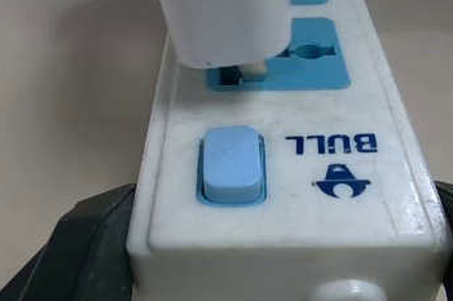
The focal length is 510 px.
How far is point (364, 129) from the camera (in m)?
0.104
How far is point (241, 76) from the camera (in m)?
0.118
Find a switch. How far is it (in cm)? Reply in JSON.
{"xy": [233, 167], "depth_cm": 9.2}
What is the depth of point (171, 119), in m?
0.108
